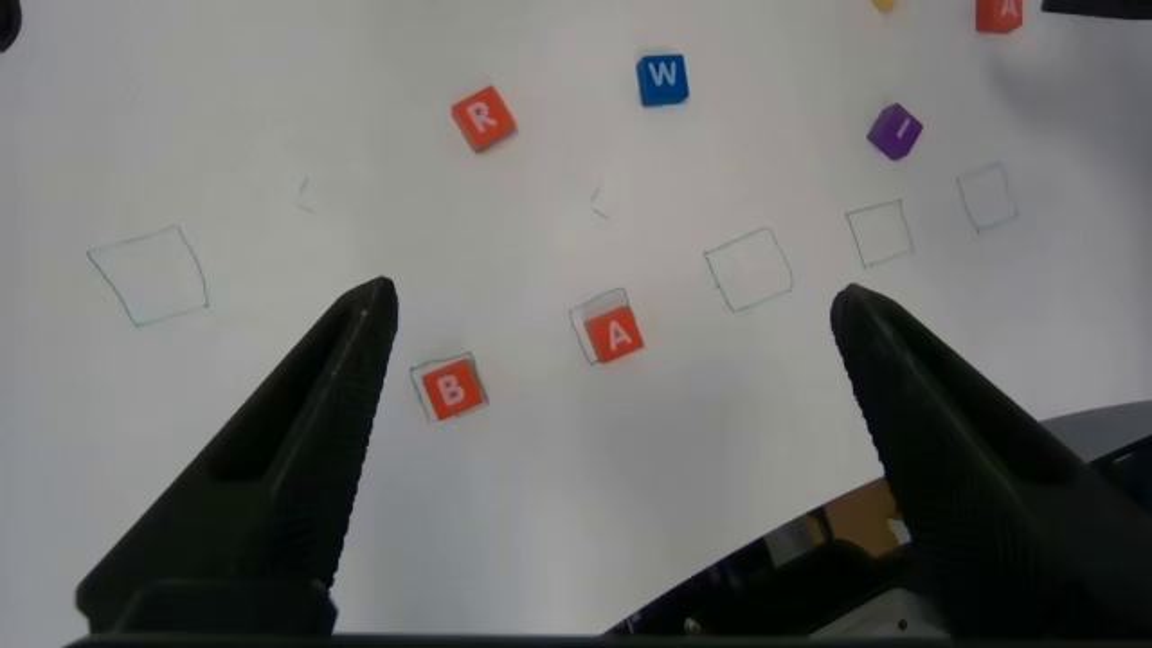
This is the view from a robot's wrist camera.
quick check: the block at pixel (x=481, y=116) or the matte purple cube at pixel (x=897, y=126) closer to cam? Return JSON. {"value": "block"}
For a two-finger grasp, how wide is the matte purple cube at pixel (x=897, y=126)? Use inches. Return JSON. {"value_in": 1.3}
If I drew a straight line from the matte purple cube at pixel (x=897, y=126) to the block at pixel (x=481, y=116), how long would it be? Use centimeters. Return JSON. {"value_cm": 31.2}
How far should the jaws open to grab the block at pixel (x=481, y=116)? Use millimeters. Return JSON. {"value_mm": 32}
